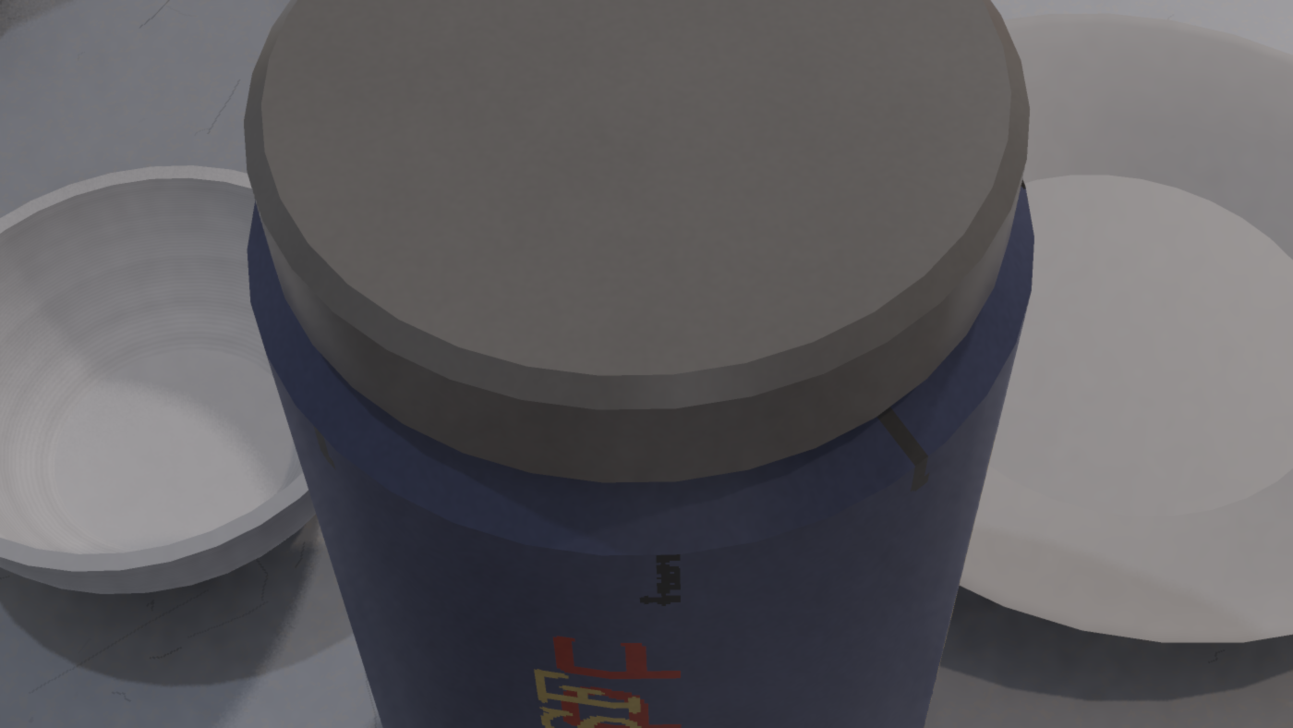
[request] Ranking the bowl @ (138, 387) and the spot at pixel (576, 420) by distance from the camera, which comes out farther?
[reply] the bowl @ (138, 387)
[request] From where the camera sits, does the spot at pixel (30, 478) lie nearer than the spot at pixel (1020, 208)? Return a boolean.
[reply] false
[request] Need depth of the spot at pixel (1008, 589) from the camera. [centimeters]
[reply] 28.1 centimetres
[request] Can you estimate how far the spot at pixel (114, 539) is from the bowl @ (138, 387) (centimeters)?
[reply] 3.2 centimetres
